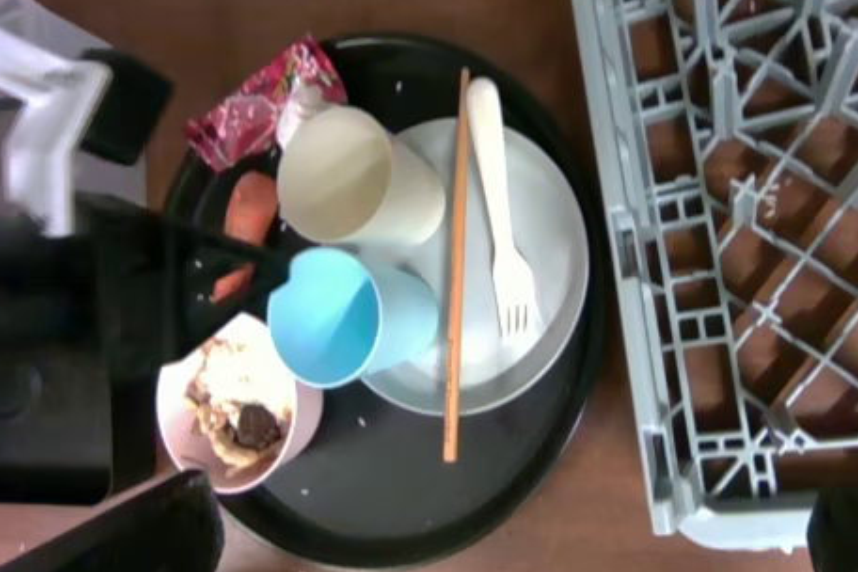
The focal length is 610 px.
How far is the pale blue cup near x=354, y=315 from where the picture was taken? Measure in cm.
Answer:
Close to 36.5 cm.
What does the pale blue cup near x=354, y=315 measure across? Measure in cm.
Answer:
Just about 9.3 cm.
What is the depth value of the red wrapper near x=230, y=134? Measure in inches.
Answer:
About 18.2 in.
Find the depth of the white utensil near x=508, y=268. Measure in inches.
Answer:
15.3 in from the camera.
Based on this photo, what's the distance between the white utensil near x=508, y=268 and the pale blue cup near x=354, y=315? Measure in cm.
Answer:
Close to 9.9 cm.
